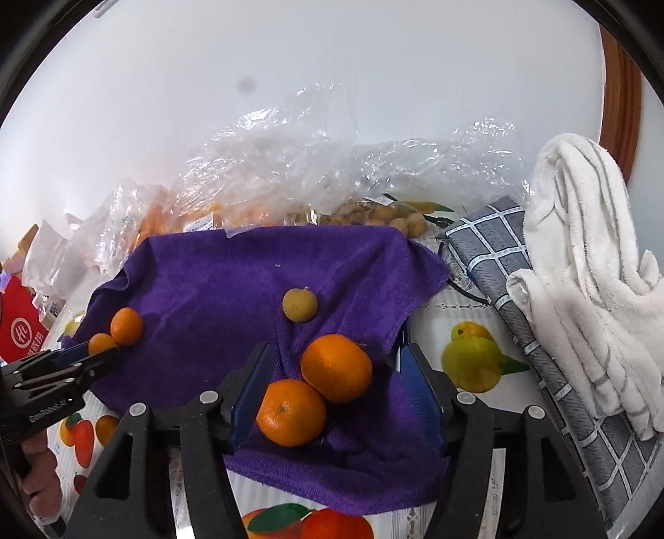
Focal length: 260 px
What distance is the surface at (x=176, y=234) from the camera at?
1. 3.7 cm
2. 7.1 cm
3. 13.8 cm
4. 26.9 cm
4.
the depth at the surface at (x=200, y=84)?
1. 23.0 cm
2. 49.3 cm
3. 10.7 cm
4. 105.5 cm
1.
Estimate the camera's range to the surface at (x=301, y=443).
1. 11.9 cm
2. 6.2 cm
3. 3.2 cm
1.
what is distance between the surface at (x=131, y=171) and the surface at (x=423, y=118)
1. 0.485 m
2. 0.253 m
1.
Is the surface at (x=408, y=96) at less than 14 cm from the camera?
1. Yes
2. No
2.
